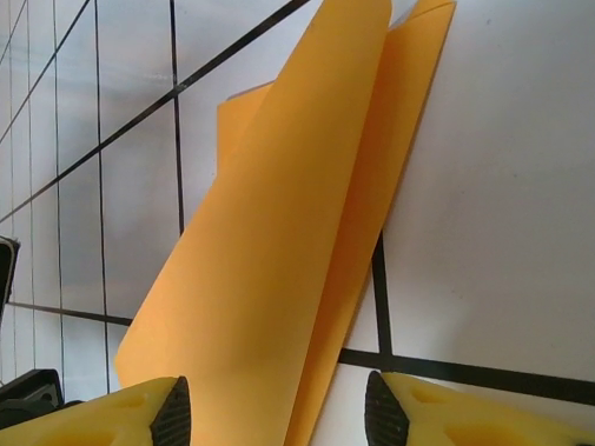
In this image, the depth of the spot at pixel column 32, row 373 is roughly 18 centimeters.
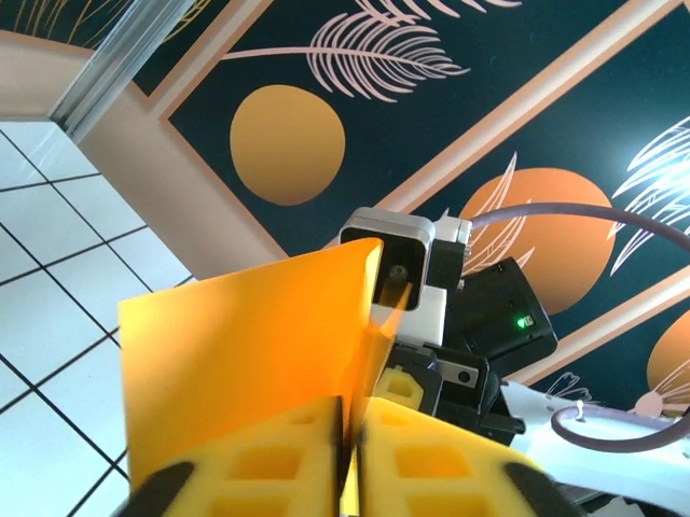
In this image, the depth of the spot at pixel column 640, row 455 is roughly 31 centimeters.
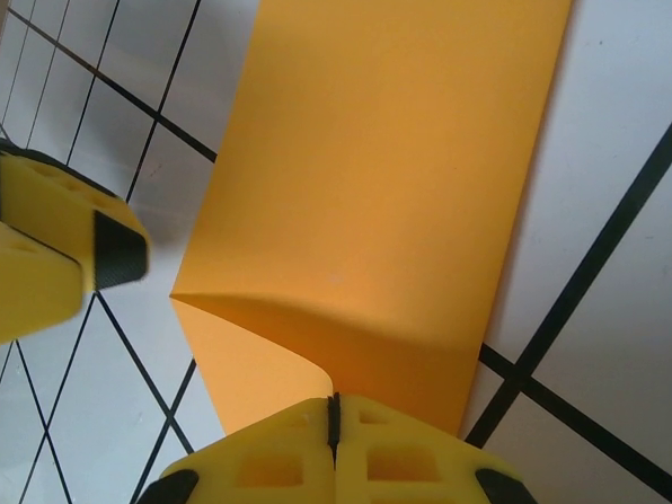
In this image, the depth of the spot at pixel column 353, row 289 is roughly 12 centimeters.
